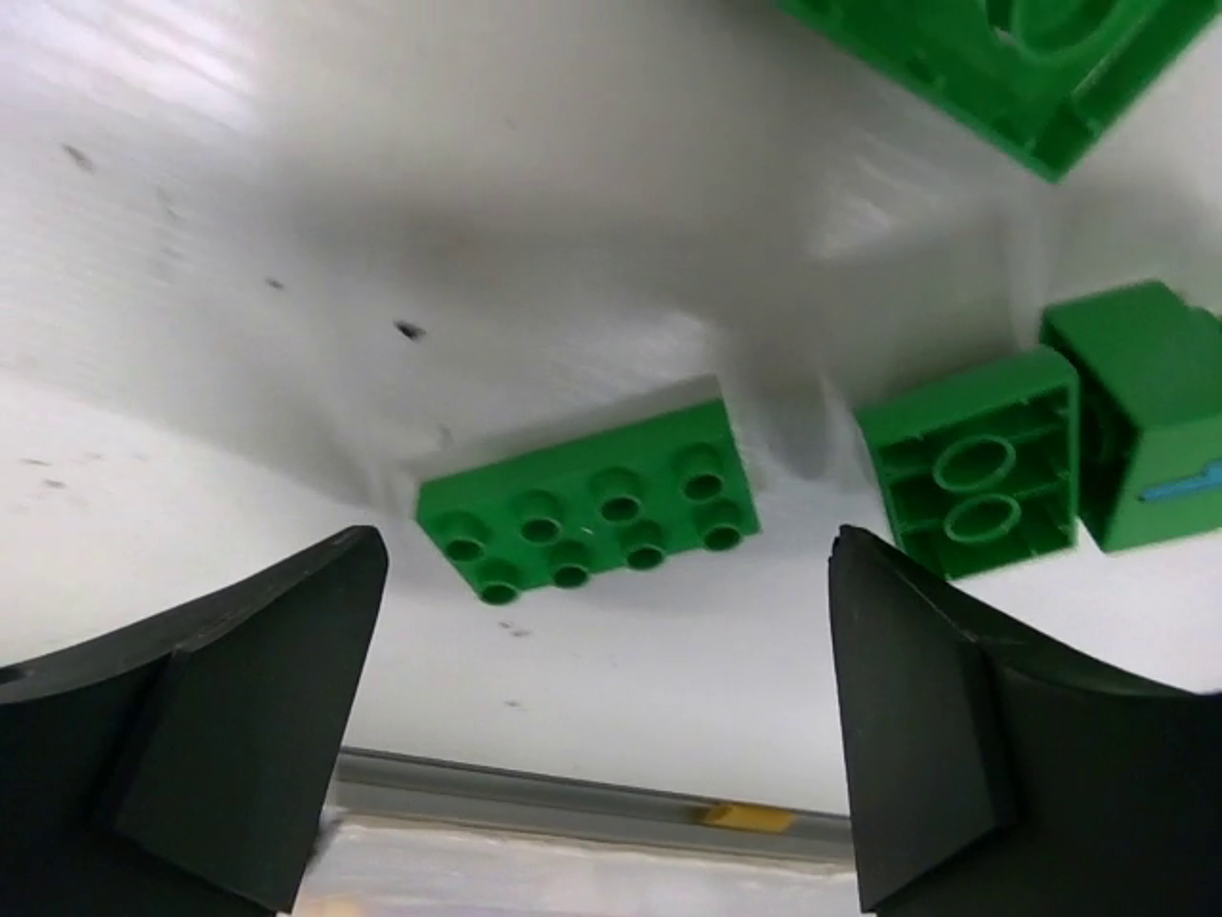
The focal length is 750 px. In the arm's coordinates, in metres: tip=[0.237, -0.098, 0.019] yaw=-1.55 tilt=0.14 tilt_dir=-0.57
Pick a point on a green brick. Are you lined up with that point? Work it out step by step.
Green brick: pixel (634, 495)
Spot straight below the gripper: (580, 542)
Offset right in the picture ≈ 0.010 m
Offset up in the picture ≈ 0.017 m
Picture right, in the arm's axes = (cos(yaw), sin(yaw)) = (cos(-1.55), sin(-1.55)) = (0.021, -1.000)
Picture up, in the arm's axes = (-sin(yaw), cos(yaw)) = (1.000, 0.021)
Move = offset right × picture right + offset up × picture up = 0.010 × (0.021, -1.000) + 0.017 × (1.000, 0.021) = (0.017, -0.010) m
Target = tip + move = (0.237, -0.098) + (0.017, -0.010) = (0.254, -0.108) m
Length of the move = √(0.017² + (-0.010)²) = 0.01972 m
Lined up (within 0.02 m)? 0.01972 < 0.02, so yes
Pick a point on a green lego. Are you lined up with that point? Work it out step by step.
Green lego: pixel (1142, 348)
Spot straight below the gripper: (580, 542)
Offset right in the picture ≈ 0.089 m
Offset up in the picture ≈ 0.048 m
Picture right, in the arm's axes = (cos(yaw), sin(yaw)) = (cos(-1.55), sin(-1.55)) = (0.021, -1.000)
Picture up, in the arm's axes = (-sin(yaw), cos(yaw)) = (1.000, 0.021)
Move = offset right × picture right + offset up × picture up = 0.089 × (0.021, -1.000) + 0.048 × (1.000, 0.021) = (0.050, -0.088) m
Target = tip + move = (0.237, -0.098) + (0.050, -0.088) = (0.287, -0.186) m
Length of the move = √(0.050² + (-0.088)²) = 0.101 m
Lined up (within 0.02 m)? 0.101 ≥ 0.02, so no
